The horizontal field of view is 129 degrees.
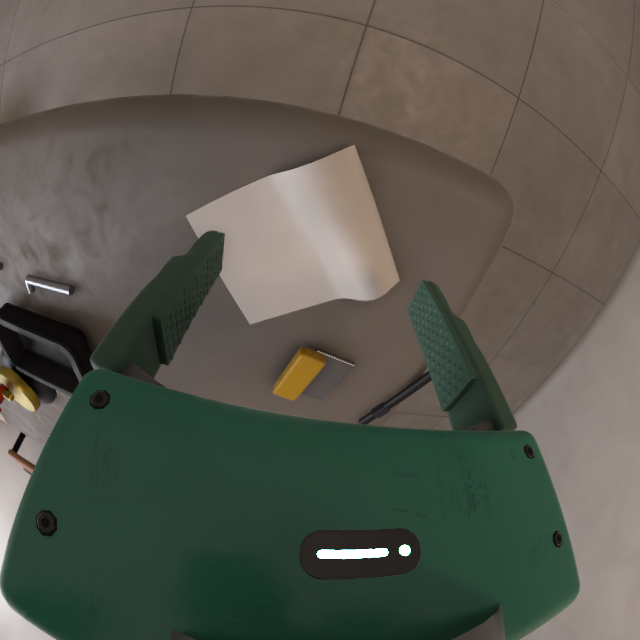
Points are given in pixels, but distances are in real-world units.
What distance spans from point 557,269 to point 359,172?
4.457 ft

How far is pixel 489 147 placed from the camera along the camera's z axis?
0.709 m

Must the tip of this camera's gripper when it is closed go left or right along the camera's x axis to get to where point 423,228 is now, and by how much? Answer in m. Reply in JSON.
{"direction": "right", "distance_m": 0.068}

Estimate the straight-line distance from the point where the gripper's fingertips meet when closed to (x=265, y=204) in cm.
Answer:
6.4

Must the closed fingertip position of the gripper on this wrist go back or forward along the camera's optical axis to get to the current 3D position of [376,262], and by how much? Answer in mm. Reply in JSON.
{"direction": "forward", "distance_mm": 36}

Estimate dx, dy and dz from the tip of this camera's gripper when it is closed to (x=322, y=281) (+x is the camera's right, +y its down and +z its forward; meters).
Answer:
(0.000, -0.003, 0.056)

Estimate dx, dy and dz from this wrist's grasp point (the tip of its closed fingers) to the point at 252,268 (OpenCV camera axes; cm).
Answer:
(-4.9, -1.2, 5.1)

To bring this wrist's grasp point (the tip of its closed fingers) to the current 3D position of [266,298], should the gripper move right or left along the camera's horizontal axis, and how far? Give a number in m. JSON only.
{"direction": "left", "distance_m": 0.042}

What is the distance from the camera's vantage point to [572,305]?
1090mm

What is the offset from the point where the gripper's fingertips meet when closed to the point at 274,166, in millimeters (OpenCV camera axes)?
(-29, -68, 8)

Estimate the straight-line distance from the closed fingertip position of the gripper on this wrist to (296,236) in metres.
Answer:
0.050

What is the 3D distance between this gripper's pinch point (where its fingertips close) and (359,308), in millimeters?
79

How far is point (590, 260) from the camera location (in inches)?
36.31

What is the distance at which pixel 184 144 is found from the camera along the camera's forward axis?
13.9 centimetres

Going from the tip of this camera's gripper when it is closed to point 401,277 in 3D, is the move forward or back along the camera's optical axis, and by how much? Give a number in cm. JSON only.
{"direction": "forward", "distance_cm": 5.4}

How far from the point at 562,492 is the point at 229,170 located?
2.096 m

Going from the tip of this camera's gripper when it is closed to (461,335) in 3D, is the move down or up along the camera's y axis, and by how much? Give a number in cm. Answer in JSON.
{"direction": "down", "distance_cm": 3.1}

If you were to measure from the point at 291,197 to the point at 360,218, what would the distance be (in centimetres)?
4.3

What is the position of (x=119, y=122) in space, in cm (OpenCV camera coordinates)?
(-13.5, -13.3, 12.4)

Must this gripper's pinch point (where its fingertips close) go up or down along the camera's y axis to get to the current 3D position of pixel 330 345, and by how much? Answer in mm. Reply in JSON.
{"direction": "down", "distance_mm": 46}
